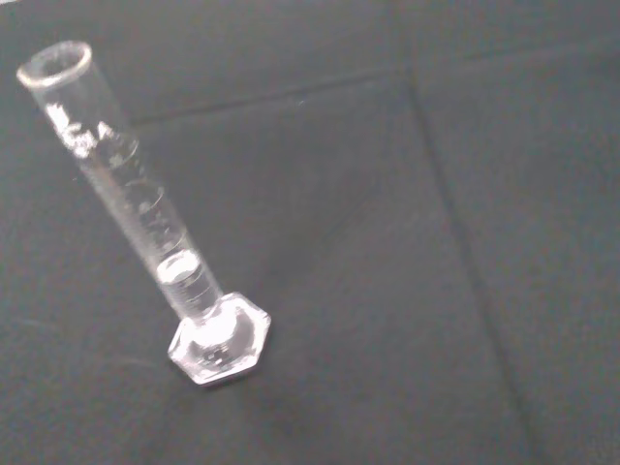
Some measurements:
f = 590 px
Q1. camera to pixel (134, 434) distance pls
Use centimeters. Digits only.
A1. 33.4

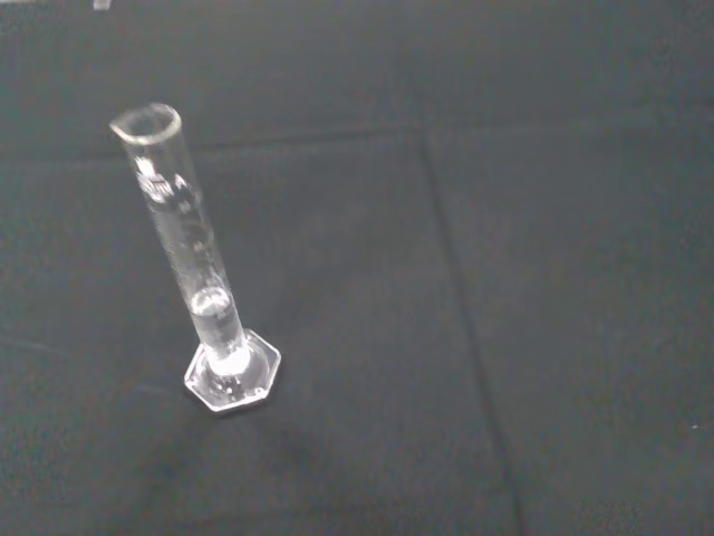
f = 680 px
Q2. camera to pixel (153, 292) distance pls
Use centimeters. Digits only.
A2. 50.0

